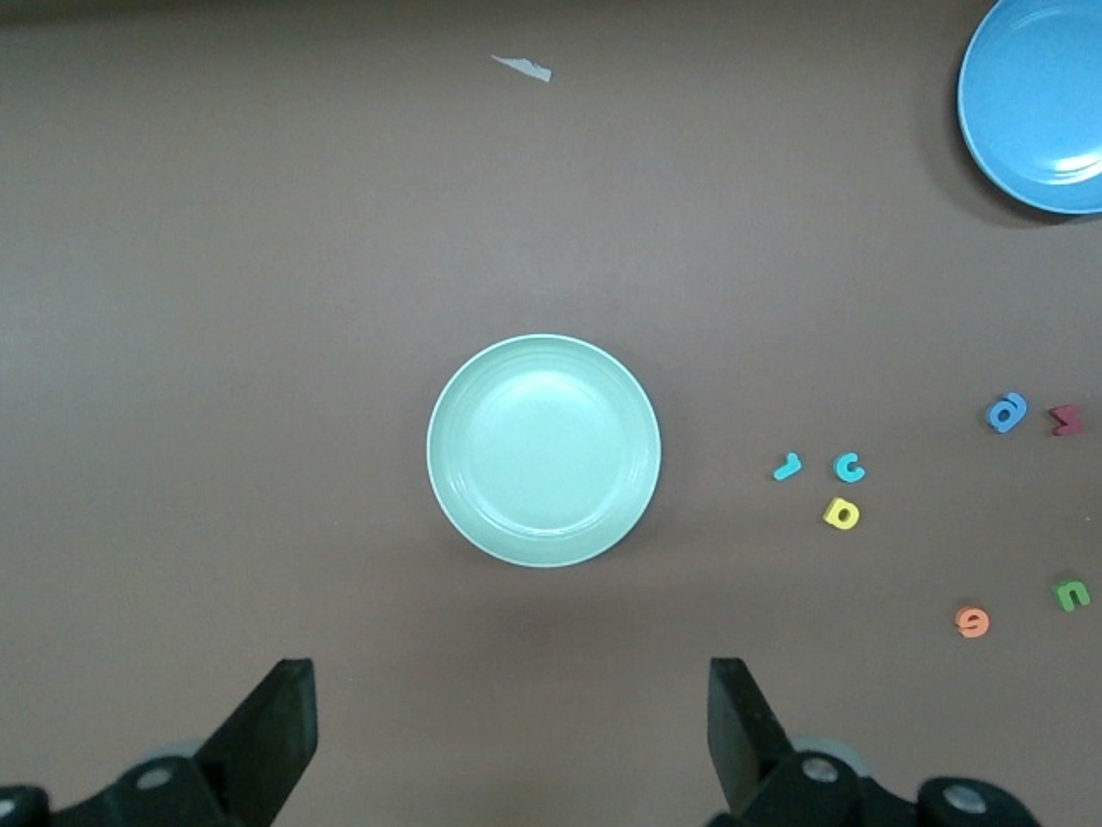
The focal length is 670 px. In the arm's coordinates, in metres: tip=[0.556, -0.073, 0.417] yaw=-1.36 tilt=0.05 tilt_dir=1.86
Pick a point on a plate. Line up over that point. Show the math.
Plate: at (544, 447)
Spot straight below the gripper: (567, 448)
Error right in the picture ≈ -0.019 m
Error up in the picture ≈ 0.001 m
Picture right, in the arm's axes = (cos(yaw), sin(yaw)) = (cos(-1.36), sin(-1.36)) = (0.209, -0.978)
Picture up, in the arm's axes = (-sin(yaw), cos(yaw)) = (0.978, 0.209)
Move = error right × picture right + error up × picture up = -0.019 × (0.209, -0.978) + 0.001 × (0.978, 0.209) = (-0.003, 0.019) m
New position = tip + move = (0.556, -0.073) + (-0.003, 0.019) = (0.553, -0.054) m
Distance to move = √((-0.003)² + 0.019²) = 0.019 m
Lined up to begin with (within 0.02 m)? 0.019 < 0.02, so yes
